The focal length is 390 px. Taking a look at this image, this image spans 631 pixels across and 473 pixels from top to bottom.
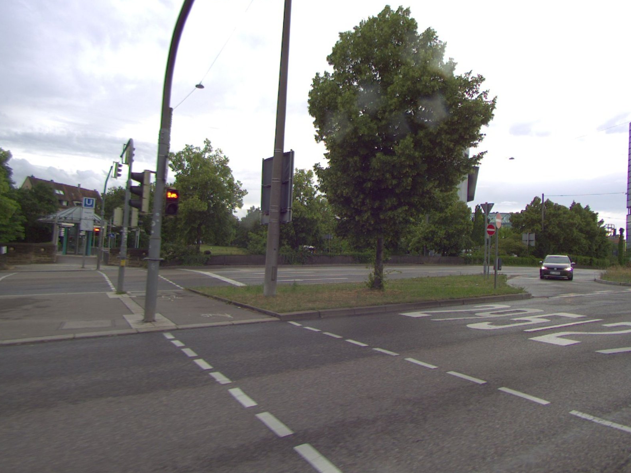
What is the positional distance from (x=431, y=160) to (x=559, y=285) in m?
10.4

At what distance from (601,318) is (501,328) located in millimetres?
3127

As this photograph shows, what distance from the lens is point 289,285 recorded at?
1578cm

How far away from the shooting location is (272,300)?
1117cm

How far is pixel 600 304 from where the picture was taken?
11.7 meters

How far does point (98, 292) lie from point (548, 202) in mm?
70637

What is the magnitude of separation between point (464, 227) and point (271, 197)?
4036cm

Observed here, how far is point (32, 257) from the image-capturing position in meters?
27.9

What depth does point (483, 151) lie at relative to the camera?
458 inches

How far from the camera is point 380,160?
11.8 m

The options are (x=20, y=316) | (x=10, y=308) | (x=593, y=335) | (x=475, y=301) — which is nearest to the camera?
(x=593, y=335)

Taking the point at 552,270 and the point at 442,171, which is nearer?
the point at 442,171

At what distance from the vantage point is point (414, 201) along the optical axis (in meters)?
13.5

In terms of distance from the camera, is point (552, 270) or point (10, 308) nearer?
point (10, 308)

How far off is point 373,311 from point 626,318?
579 centimetres

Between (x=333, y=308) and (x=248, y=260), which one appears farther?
(x=248, y=260)

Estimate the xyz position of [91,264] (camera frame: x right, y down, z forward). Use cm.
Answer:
(-1724, 206, 2979)

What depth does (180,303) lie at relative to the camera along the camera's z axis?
11.2m

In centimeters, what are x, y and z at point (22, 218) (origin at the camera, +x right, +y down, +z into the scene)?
(-5751, -333, 7555)

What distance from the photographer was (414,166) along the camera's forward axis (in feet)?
38.2

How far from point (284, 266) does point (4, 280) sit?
15744 mm

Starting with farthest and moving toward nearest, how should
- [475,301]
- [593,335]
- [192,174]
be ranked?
[192,174] → [475,301] → [593,335]

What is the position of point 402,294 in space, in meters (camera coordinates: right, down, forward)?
(2.64, 1.71, 12.01)
